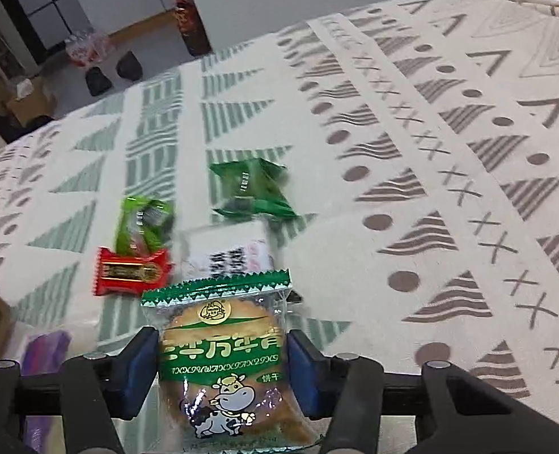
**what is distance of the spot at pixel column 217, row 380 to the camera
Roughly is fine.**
Around 12 centimetres.

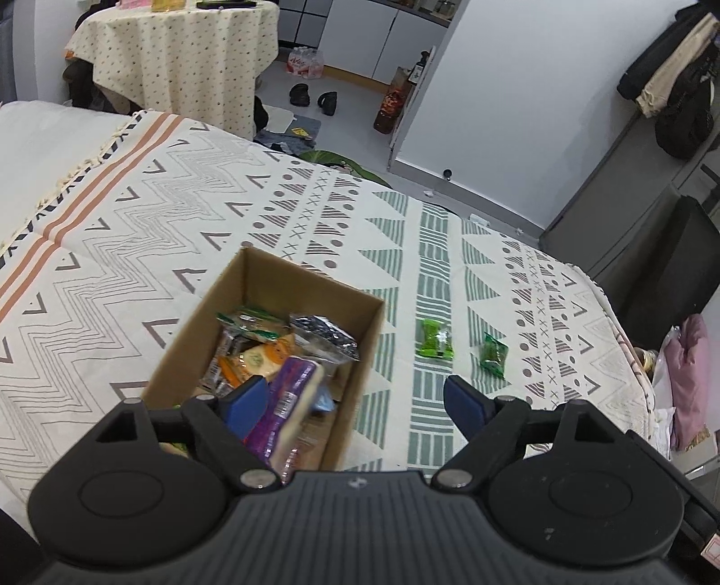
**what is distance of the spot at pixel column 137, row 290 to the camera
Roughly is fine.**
Around 34 centimetres.

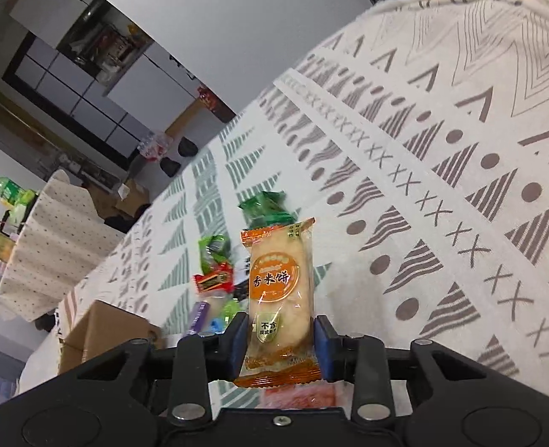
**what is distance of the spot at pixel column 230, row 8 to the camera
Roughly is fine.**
Around 114 centimetres.

